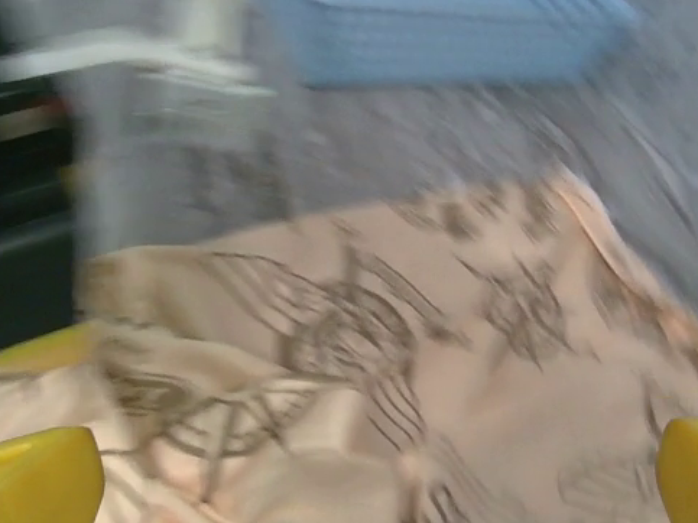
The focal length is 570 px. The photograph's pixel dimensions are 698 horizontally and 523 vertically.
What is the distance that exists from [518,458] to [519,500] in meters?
0.022

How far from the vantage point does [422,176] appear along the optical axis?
42.8 centimetres

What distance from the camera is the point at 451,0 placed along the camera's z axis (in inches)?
23.14

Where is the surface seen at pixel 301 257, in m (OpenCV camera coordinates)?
(-0.029, -0.002, 0.354)

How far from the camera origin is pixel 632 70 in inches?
22.59

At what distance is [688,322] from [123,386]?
386mm

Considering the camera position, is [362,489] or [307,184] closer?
[362,489]

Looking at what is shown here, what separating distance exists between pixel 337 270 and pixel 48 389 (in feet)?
0.565

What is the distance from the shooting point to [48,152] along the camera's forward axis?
0.166 metres

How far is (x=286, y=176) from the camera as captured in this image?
39.1cm

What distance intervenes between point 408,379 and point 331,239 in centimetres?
10.4

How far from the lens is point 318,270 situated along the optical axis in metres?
0.352

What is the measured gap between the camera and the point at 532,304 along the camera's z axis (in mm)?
382

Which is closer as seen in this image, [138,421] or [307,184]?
[138,421]

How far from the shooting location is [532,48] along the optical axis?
1.628 feet

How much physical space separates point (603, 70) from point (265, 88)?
39.0 centimetres

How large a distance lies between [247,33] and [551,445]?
0.391 m

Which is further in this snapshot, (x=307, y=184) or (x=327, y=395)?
(x=307, y=184)

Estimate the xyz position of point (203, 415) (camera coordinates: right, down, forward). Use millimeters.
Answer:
(-62, 66, 248)

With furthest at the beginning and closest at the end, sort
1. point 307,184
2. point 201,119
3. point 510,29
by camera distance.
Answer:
point 510,29
point 307,184
point 201,119

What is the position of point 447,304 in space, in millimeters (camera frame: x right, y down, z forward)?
(64, 27, 363)

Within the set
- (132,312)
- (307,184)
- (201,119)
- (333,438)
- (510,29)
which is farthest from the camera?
(510,29)

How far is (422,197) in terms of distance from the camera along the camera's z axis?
0.414 metres
